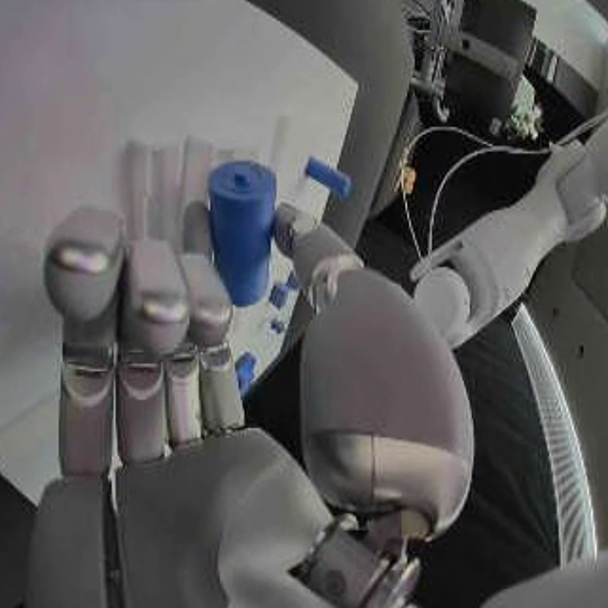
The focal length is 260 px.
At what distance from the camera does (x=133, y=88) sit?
2.81 inches

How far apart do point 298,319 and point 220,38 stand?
17.35 inches

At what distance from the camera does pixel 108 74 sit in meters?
0.060

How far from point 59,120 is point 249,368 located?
29.1 centimetres

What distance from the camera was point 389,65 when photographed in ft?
1.120

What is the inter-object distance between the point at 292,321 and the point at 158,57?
42.4 cm

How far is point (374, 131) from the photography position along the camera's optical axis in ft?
1.334

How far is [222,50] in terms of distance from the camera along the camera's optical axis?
0.099m

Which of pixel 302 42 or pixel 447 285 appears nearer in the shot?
pixel 302 42

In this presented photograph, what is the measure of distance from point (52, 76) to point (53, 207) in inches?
1.61

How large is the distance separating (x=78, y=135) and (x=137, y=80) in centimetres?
3.0

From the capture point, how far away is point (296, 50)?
14.7 centimetres

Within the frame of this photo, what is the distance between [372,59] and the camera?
0.894 ft

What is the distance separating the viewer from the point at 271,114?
6.12 inches

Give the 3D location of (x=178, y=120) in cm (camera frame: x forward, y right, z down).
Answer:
(9.8, -5.6, -7.1)

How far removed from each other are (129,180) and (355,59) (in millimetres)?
263

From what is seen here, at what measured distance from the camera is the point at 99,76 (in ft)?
0.188

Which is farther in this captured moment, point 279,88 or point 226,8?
point 279,88

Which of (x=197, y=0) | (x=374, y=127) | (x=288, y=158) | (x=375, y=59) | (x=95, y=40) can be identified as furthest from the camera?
(x=374, y=127)

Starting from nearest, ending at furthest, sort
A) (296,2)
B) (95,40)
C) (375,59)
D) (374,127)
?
(95,40) < (296,2) < (375,59) < (374,127)

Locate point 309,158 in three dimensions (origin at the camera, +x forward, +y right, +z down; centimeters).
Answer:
(22.1, 0.8, -10.6)

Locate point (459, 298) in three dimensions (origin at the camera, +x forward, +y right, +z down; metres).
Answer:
(0.326, 0.215, -0.004)

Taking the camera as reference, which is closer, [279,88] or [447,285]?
[279,88]
